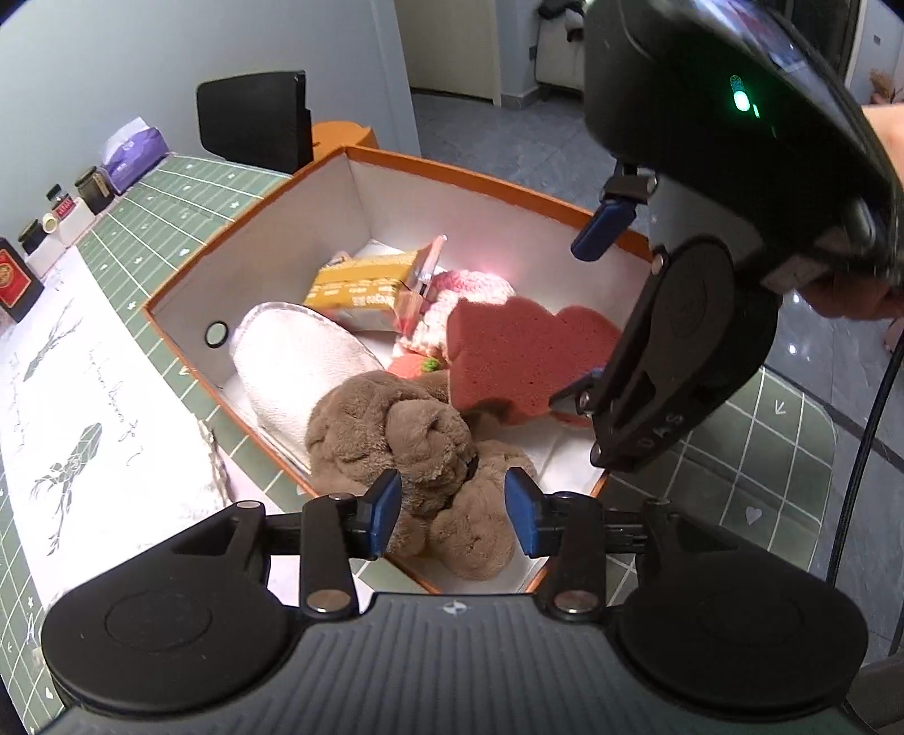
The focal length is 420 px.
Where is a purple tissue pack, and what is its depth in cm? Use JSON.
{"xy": [136, 150], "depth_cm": 61.1}
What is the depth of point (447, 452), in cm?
19.8
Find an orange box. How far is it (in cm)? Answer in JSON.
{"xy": [486, 181], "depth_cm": 26.1}
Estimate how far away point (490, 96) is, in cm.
213.2
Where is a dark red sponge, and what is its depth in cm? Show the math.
Position in the image: (526, 357)
Edges: (517, 423), (538, 303)
Size in pixels = sqrt((538 - 517)**2 + (423 - 303)**2) = 122 px
True size ~ 7.5 cm
Distance = focal length * true size / size in pixels = 420 * 7.5 / 122 = 25.8 cm
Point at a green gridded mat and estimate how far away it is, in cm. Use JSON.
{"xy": [187, 204], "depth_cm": 52.7}
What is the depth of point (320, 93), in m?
1.029
